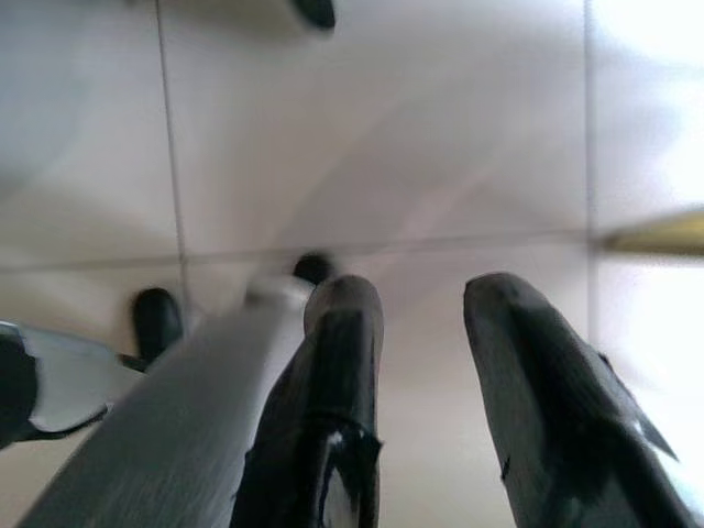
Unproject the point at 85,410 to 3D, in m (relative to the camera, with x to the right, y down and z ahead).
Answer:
(-0.234, 0.133, 0.397)

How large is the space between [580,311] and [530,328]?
66.1 cm

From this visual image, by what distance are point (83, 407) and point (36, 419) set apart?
41mm

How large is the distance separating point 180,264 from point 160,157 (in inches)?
5.86

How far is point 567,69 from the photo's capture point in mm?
602

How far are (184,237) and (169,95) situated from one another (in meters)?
0.189

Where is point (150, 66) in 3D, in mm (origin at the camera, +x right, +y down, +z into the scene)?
(-263, -256, 588)

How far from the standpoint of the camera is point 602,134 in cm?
60.9

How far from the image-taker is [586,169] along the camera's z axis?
0.618m

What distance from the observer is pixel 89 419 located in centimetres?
40.4

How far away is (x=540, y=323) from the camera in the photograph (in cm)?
7.2

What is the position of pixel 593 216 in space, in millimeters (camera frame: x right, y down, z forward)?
(342, -63, 627)

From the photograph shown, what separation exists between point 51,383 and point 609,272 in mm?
675

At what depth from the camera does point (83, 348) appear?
41.1 cm

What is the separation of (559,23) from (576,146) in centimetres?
16.4

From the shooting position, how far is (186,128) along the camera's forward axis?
0.596 metres

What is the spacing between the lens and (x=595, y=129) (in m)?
0.609

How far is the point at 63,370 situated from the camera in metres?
0.378
